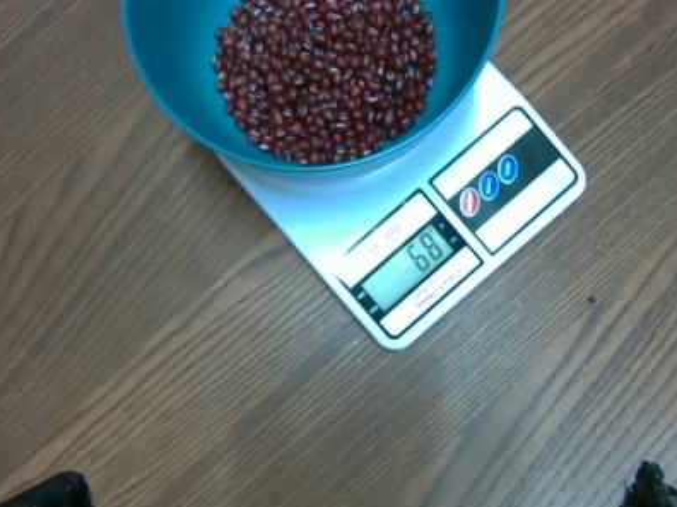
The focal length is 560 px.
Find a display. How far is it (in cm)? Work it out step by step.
Location: (423, 255)
Edges: (373, 298), (443, 237)
Span in the image = sqrt((443 - 373)^2 + (298 - 237)^2) = 93 px
Real span ≈ 5.2 cm
Distance from the camera = focal length * real span / span in the image = 560 * 5.2 / 93 = 31.3 cm
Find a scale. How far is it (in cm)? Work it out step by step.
Location: (404, 224)
Edges: (308, 259), (512, 85)
Span in the image = sqrt((512 - 308)^2 + (259 - 85)^2) = 268 px
Real span ≈ 15.2 cm
Distance from the camera = focal length * real span / span in the image = 560 * 15.2 / 268 = 31.8 cm
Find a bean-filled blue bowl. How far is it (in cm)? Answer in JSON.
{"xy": [171, 26], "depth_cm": 27.1}
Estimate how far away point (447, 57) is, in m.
0.288
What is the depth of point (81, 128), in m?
0.349
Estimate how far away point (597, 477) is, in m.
0.315
